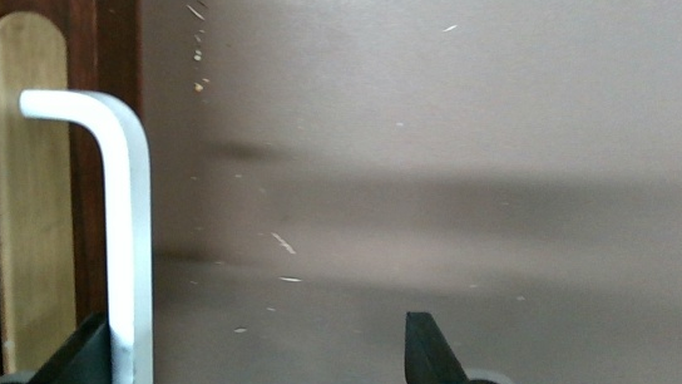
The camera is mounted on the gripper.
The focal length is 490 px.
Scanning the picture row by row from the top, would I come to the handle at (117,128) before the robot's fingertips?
yes
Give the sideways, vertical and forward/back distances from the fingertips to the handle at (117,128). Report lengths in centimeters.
3.8 to the left / 7.0 up / 2.7 back
